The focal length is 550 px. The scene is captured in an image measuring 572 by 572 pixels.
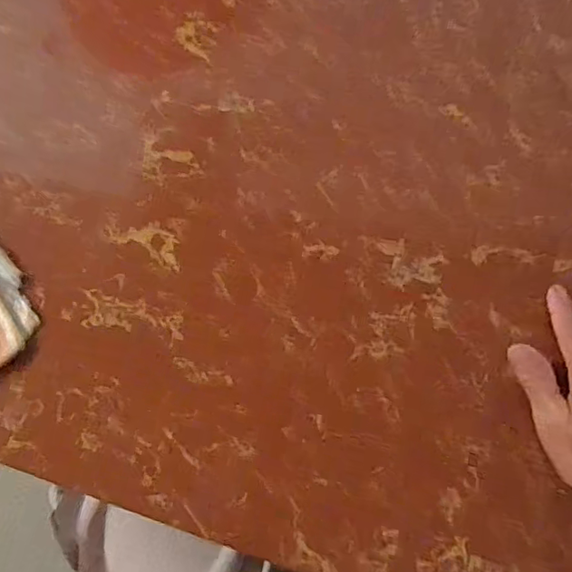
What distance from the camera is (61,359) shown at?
1.303 ft

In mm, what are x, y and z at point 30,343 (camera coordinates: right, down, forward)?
(-199, 44, 398)

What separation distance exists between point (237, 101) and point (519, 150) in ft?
0.846

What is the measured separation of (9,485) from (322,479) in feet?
0.910

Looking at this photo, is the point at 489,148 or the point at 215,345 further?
the point at 489,148

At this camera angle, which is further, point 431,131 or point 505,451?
point 431,131

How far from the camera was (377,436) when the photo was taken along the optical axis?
407mm

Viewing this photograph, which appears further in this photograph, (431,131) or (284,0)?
(284,0)

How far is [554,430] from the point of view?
40.5 cm

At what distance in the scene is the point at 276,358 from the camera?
422 millimetres

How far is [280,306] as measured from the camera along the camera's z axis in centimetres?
44.1

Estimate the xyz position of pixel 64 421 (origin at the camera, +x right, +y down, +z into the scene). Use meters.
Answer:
(-0.164, 0.100, 0.381)

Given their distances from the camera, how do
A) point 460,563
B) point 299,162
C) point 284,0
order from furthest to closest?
point 284,0 → point 299,162 → point 460,563

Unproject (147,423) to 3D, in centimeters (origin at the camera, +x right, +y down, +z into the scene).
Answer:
(-10.3, 10.1, 38.8)

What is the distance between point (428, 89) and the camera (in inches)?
21.85

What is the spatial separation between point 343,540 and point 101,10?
586 millimetres

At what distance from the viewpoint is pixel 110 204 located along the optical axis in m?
0.462

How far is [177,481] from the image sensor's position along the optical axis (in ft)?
1.227

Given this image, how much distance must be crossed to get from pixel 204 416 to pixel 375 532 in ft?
0.453

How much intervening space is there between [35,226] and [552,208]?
1.456ft

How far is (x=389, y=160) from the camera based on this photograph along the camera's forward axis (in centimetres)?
51.2

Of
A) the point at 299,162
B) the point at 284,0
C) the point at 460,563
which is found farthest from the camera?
the point at 284,0

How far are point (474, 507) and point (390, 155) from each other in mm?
295
